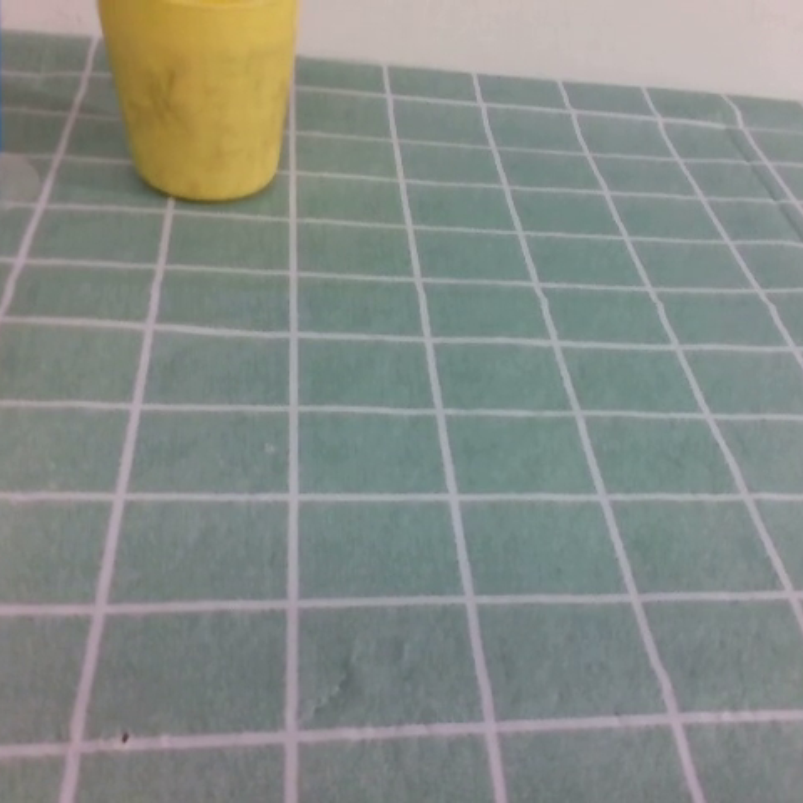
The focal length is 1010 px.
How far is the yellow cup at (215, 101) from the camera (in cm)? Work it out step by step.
Physical size ≈ 6.5 cm
Endpoints: (119, 101), (286, 101)
Apparent size = 286 − 119 = 167 px
Depth = focal length × physical size ÷ apparent size = 1010 × 6.5 ÷ 167 = 39.3 cm
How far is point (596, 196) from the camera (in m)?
0.490
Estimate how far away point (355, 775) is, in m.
0.244
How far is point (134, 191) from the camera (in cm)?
42.5
